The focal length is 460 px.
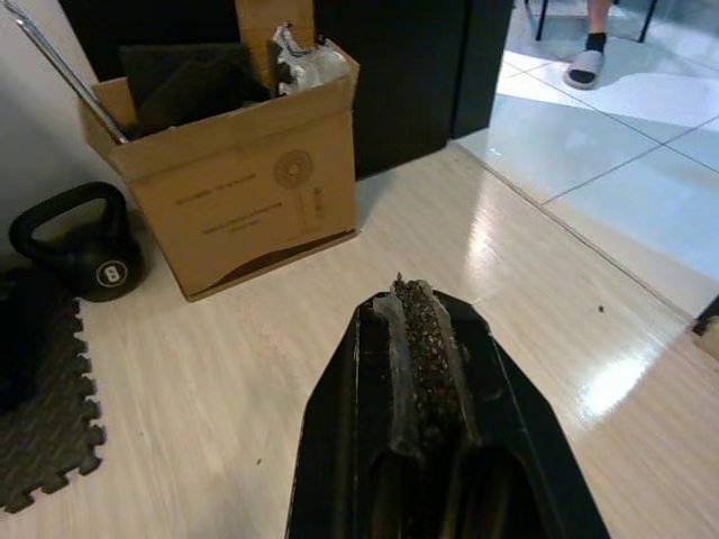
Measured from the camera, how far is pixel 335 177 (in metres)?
0.897

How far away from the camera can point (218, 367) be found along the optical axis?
0.840 metres

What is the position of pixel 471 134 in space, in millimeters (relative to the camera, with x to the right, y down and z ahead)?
(316, -368, 1287)

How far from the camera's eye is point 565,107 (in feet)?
4.473

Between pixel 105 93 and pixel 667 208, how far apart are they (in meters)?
1.191

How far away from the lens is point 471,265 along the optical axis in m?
0.972

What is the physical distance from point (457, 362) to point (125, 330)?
0.980m

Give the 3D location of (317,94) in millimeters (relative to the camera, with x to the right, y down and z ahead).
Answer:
(-69, -279, 750)

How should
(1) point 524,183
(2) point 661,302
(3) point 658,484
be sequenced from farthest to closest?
1. (1) point 524,183
2. (2) point 661,302
3. (3) point 658,484

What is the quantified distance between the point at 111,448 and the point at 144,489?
10.0cm

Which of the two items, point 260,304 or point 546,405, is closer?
point 546,405

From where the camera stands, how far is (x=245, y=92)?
77.3cm

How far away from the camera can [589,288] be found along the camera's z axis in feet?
3.007

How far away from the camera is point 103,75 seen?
0.764m

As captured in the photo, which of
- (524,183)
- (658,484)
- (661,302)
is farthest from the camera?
(524,183)

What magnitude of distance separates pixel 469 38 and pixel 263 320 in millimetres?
791

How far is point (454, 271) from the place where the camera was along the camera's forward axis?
3.156 feet

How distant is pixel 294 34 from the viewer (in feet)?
2.748

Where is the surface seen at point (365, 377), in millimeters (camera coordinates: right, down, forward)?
(1, 17, 70)

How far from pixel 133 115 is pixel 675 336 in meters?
1.058

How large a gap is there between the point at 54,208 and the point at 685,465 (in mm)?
1138

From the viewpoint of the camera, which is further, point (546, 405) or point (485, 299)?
point (485, 299)

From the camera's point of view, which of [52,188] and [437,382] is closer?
[437,382]
